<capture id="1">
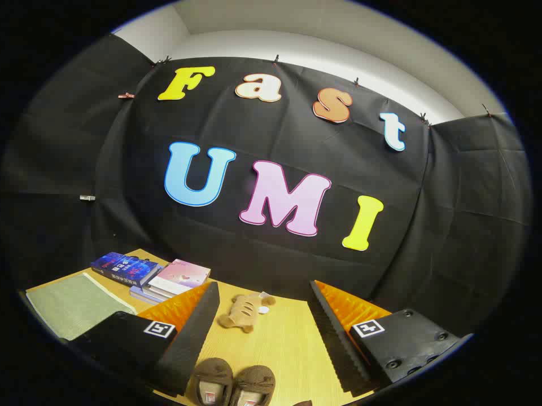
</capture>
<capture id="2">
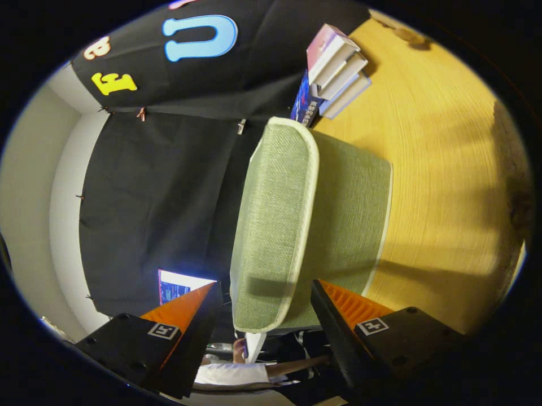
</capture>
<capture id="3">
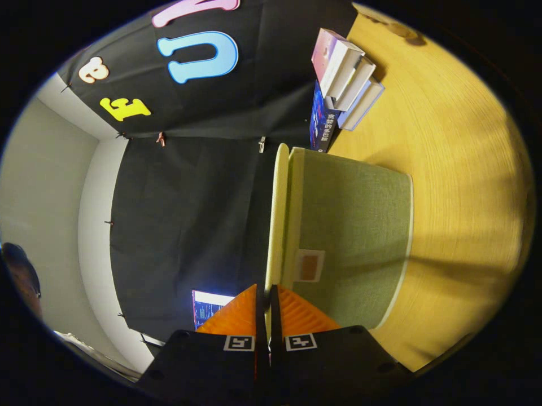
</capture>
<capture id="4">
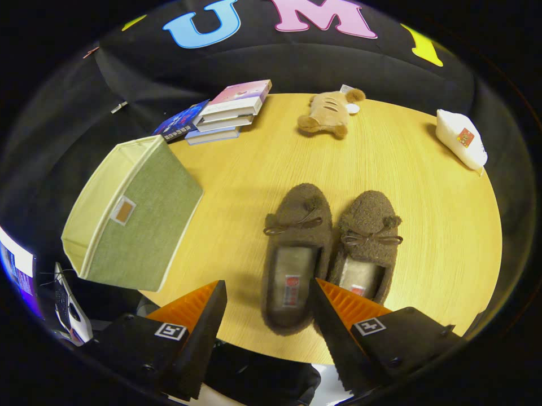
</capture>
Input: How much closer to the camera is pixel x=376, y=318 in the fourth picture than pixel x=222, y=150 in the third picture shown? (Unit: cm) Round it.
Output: 102 cm
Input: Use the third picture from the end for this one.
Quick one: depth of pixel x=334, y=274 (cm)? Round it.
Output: 19 cm
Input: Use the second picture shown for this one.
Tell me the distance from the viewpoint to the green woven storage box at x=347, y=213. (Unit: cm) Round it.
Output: 19 cm
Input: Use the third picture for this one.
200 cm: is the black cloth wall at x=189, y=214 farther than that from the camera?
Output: no
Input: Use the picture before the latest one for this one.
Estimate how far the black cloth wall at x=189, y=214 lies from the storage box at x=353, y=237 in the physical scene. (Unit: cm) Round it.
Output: 99 cm
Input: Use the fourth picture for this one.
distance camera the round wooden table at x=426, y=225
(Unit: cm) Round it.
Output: 23 cm
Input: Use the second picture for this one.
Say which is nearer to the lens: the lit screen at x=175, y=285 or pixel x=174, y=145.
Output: the lit screen at x=175, y=285
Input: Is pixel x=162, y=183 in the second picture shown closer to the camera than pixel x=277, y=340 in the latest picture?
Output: no
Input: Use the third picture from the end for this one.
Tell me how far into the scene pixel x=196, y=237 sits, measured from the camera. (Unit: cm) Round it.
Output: 93 cm
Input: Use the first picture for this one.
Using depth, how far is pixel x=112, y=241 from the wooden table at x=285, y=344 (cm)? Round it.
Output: 115 cm
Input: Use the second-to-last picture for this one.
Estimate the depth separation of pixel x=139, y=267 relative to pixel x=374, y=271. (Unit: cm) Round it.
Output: 73 cm
